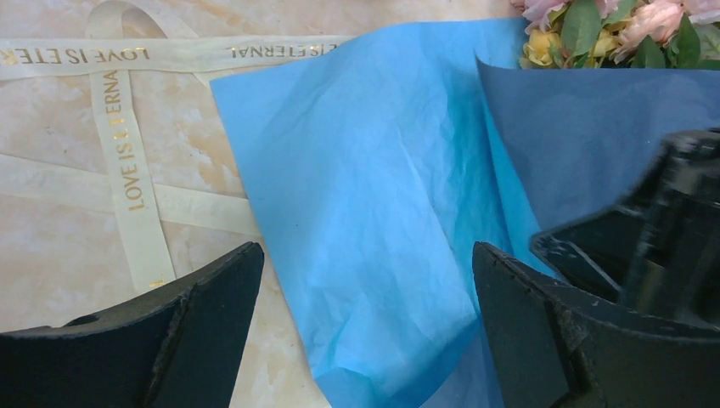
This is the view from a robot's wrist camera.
### sideways offset the untied cream ribbon at (127, 161) vs gripper
No need to be exact.
17 cm to the left

### From where this photo was taken, how far away is the untied cream ribbon at (127, 161)? No need to be exact.
25 cm

